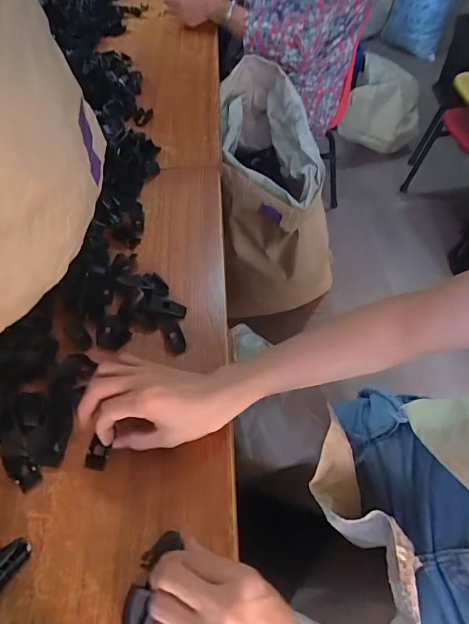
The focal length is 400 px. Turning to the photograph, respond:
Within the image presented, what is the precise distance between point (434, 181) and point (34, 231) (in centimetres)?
153.0

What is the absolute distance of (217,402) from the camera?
0.341 metres

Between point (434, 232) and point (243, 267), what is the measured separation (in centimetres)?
86.4

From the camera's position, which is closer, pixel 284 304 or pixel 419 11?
pixel 284 304

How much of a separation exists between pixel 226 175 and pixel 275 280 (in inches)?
12.28

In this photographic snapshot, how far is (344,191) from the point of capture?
1.561m

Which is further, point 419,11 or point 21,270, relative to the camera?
point 419,11

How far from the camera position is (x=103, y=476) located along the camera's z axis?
344 mm

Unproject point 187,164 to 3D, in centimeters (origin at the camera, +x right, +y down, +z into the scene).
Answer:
(-7.4, -23.3, 62.5)

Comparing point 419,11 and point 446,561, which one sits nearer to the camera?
point 446,561

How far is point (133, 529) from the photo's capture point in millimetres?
326

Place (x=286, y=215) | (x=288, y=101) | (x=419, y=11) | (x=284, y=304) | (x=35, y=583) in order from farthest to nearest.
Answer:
(x=419, y=11) → (x=284, y=304) → (x=288, y=101) → (x=286, y=215) → (x=35, y=583)

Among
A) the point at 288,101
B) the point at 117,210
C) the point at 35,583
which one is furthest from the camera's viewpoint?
the point at 288,101

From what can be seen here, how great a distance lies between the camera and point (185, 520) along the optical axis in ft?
1.085

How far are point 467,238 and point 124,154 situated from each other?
104.8 cm

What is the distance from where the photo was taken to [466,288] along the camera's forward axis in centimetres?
35.5

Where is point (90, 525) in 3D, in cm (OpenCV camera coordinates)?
(-12.0, 17.7, 32.8)

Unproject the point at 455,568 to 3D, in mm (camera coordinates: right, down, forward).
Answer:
(201, 235, 361)

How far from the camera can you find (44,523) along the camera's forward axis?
1.091 ft

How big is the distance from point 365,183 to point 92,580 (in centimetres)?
158.5

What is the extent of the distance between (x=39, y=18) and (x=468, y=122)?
142.4 cm

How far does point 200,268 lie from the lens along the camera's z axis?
19.41 inches

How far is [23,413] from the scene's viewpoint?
368mm
